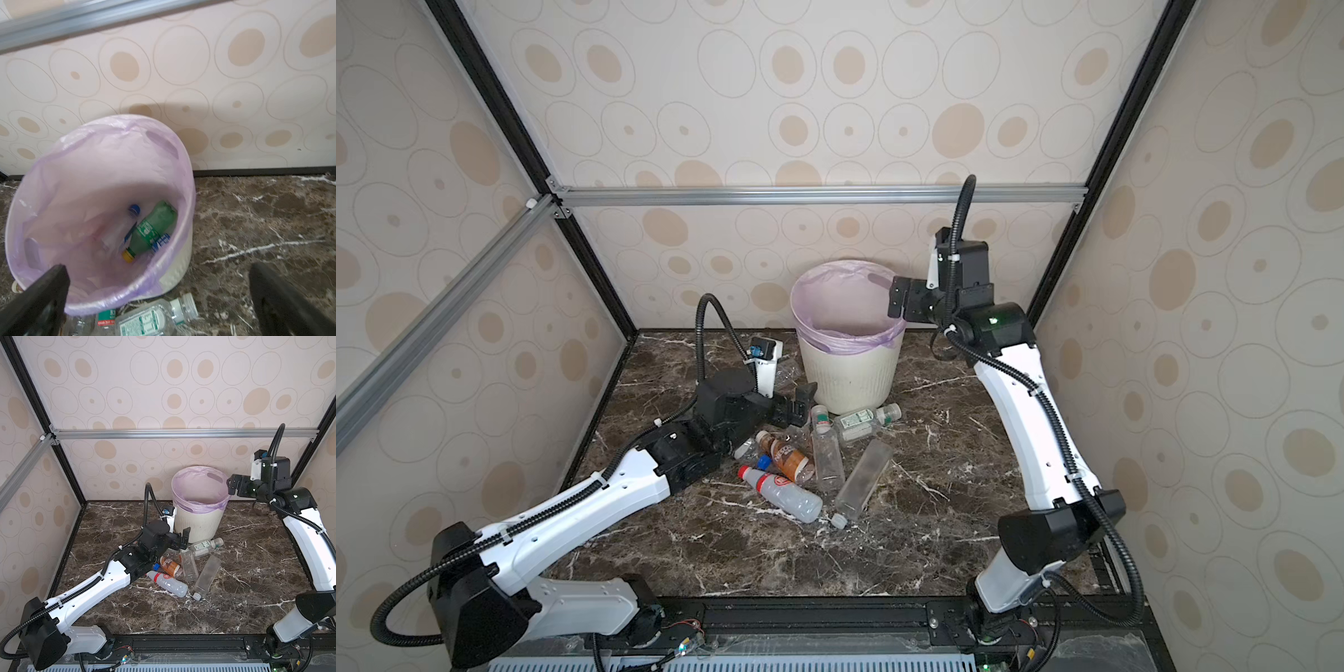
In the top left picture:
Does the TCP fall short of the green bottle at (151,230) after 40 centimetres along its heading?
No.

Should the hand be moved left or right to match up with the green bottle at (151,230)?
Left.

